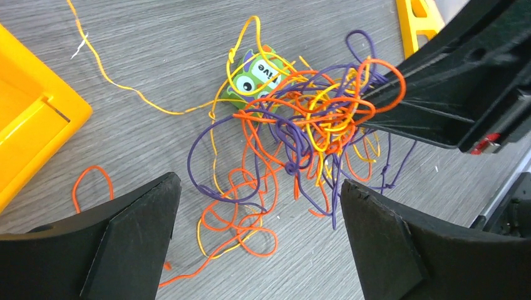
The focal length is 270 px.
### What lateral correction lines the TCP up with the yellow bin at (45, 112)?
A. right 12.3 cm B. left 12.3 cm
B. left 12.3 cm

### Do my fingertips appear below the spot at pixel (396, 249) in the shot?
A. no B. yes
A. no

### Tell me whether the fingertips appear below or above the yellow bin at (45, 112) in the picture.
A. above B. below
B. below

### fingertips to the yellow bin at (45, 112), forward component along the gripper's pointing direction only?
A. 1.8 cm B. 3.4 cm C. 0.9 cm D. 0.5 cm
B. 3.4 cm

